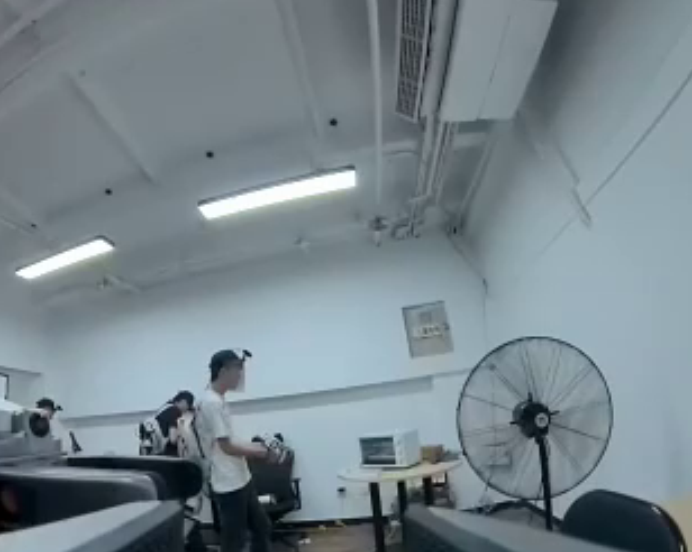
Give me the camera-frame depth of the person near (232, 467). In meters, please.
About 1.72 m
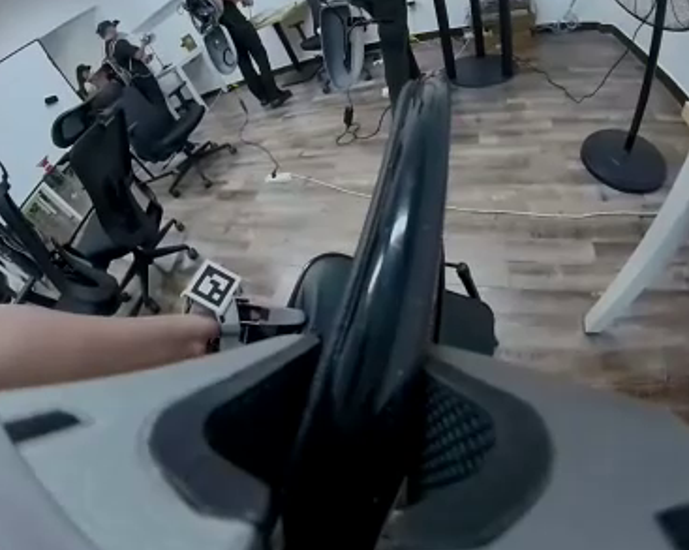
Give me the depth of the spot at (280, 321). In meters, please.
About 0.46 m
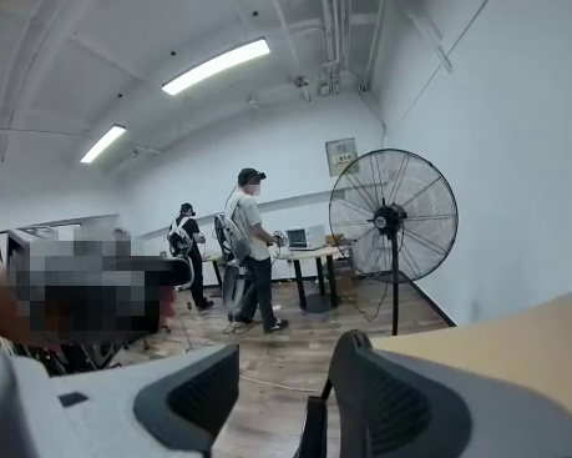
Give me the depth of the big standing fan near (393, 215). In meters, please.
About 1.01 m
